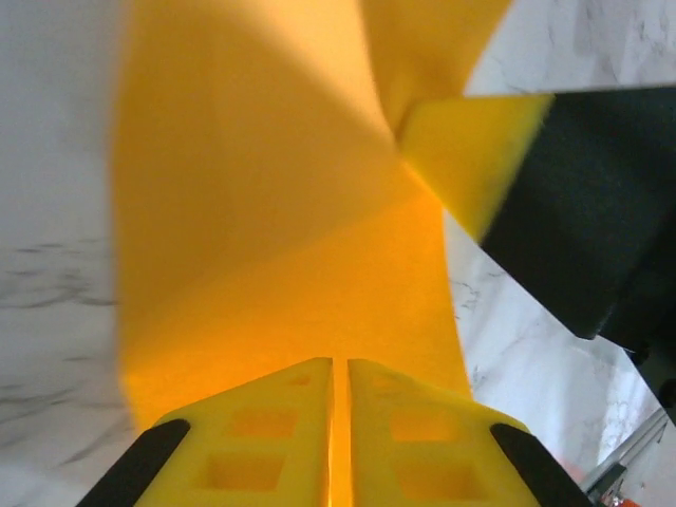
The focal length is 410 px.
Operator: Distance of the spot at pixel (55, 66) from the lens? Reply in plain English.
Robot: 6.6 cm, roughly.
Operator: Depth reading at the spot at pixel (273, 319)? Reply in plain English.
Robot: Roughly 10.9 cm.
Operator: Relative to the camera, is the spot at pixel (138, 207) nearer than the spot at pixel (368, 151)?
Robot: yes
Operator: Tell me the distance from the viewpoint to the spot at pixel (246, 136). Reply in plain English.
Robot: It's about 8.9 cm away.
